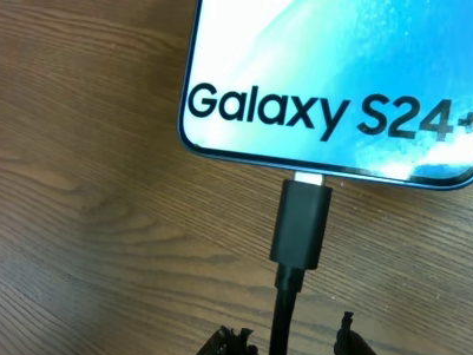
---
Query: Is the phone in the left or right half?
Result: right
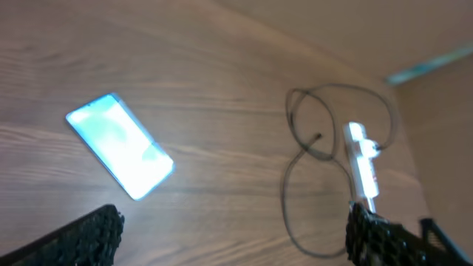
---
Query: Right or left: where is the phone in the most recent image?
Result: left
